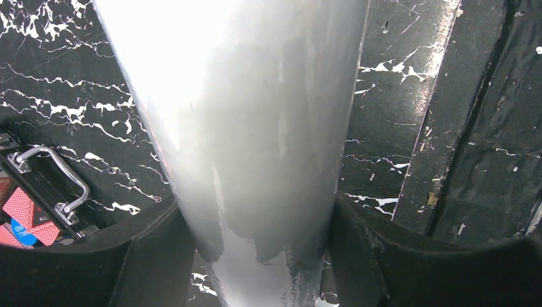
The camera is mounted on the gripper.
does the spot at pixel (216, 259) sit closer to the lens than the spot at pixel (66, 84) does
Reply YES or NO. YES
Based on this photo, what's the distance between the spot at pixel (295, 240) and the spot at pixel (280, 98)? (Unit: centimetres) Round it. roughly 5 centimetres
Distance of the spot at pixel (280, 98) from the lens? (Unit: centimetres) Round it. roughly 6 centimetres
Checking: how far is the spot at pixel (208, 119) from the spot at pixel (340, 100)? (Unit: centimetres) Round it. roughly 3 centimetres
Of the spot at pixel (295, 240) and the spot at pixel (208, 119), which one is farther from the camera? the spot at pixel (295, 240)
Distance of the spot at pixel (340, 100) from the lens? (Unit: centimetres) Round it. roughly 7 centimetres
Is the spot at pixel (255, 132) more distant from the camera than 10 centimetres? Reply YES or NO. NO
